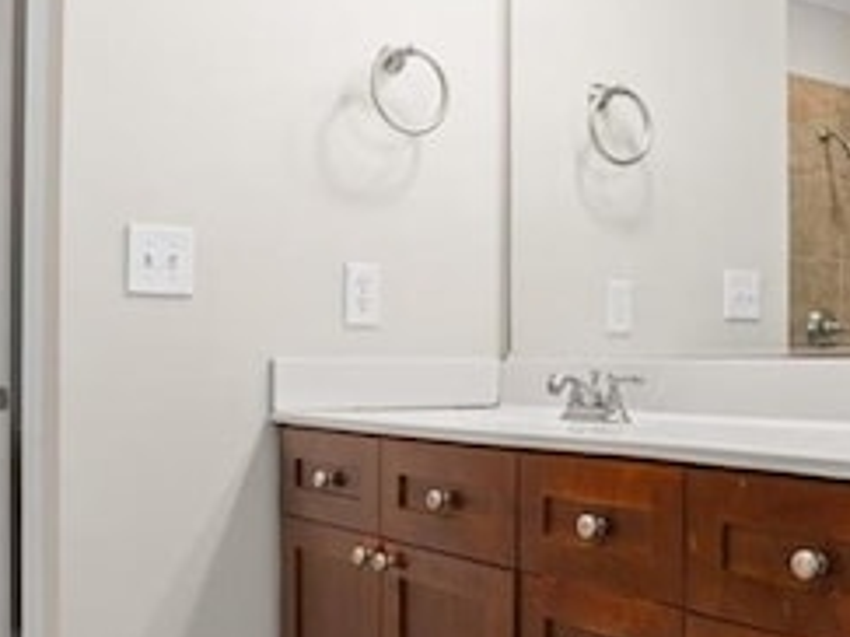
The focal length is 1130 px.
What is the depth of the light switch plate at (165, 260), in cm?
196.8
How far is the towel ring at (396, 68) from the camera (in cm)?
224.4
